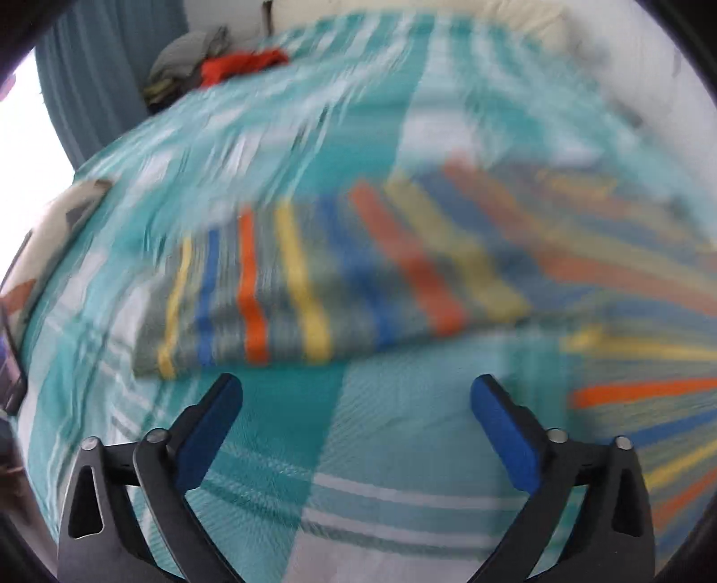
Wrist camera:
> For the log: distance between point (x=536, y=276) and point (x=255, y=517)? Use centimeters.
17.3 cm.
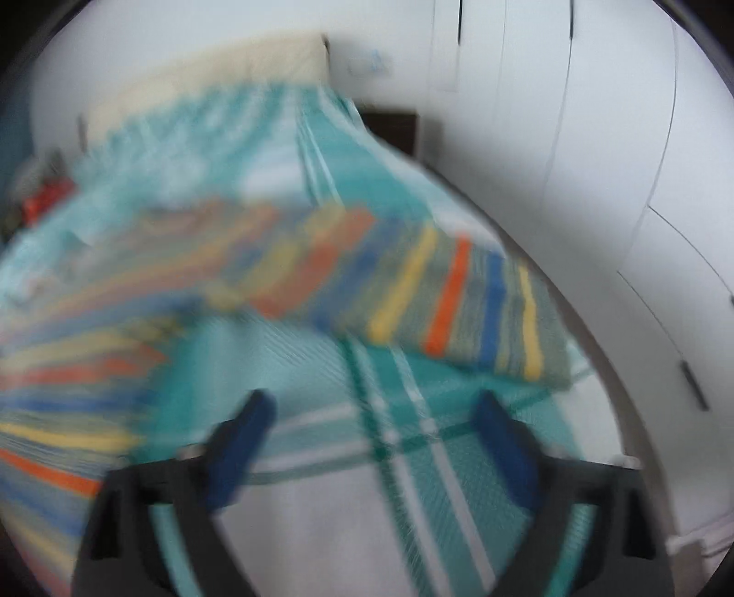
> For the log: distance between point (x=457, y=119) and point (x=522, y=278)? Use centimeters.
141.4 cm.
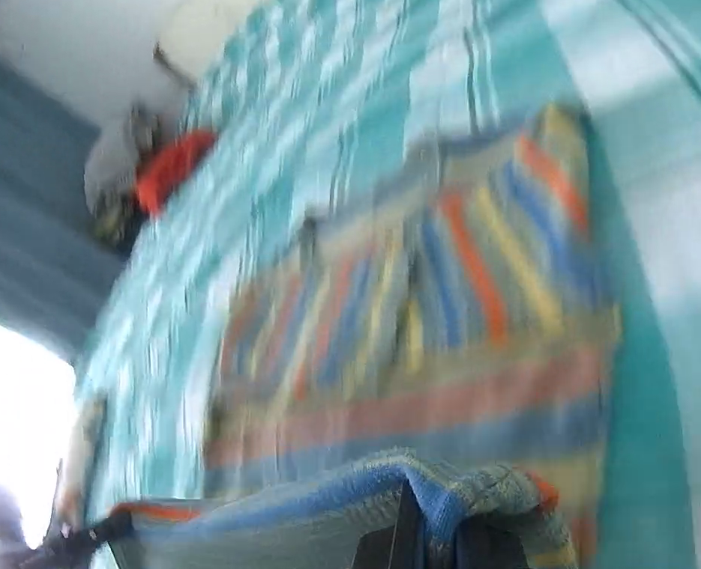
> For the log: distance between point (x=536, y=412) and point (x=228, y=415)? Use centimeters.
30.1 cm.
